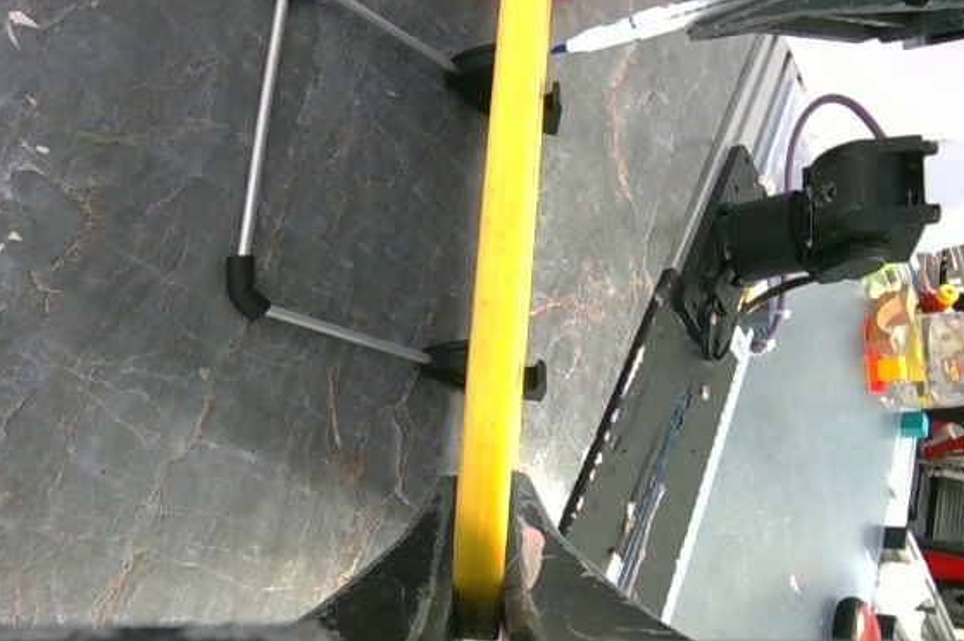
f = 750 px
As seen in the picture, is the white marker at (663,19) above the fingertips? Yes.
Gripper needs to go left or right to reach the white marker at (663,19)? Right!
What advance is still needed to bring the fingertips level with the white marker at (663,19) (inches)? That'd be 8.4in.
